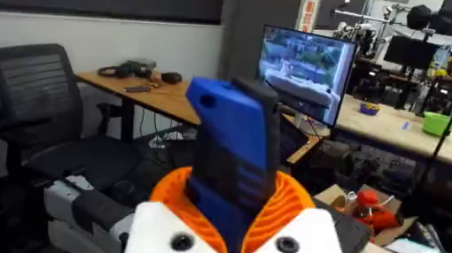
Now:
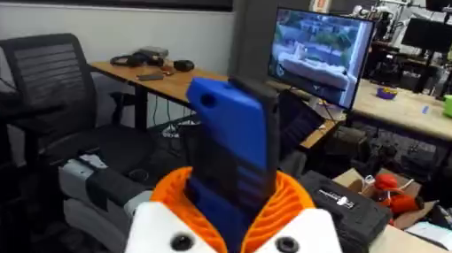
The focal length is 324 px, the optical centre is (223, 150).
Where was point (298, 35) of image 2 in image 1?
[284, 53]
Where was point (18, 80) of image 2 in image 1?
[2, 91]
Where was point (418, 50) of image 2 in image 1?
[400, 67]
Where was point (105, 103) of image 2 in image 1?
[91, 114]
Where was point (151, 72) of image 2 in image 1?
[139, 83]
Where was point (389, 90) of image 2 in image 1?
[371, 106]
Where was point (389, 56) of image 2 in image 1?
[371, 73]
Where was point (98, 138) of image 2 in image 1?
[84, 150]
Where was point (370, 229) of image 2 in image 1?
[351, 247]
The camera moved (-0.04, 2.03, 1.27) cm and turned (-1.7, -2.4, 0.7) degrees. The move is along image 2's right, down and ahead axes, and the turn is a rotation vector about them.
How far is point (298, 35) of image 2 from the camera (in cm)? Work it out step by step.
Match in image 1: (284, 53)
Lens distortion: small
With the camera's turn undone = (284, 53) rotated by (1.7, 2.4, -0.7) degrees = (298, 41)
Parallax in y = 41 − 35 = 6 px, too small to triangulate
Estimated depth ≈ 143.6 cm
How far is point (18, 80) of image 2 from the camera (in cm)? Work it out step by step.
Match in image 1: (2, 91)
Lens distortion: small
With the camera's turn undone = (2, 91) rotated by (1.7, 2.4, -0.7) degrees = (19, 85)
Parallax in y = 85 − 80 = 5 px, too small to triangulate
Estimated depth ≈ 153.5 cm
